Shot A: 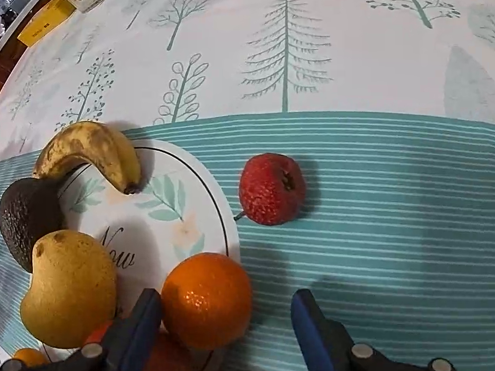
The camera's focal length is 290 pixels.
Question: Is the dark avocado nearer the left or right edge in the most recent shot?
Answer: left

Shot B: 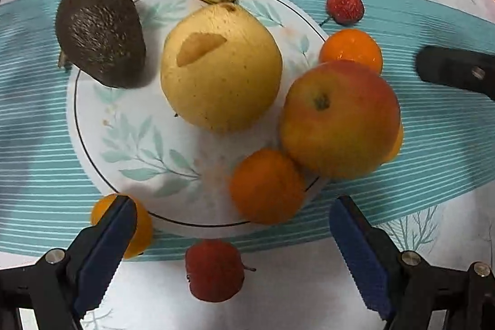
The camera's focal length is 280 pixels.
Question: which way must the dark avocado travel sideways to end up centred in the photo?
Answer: right

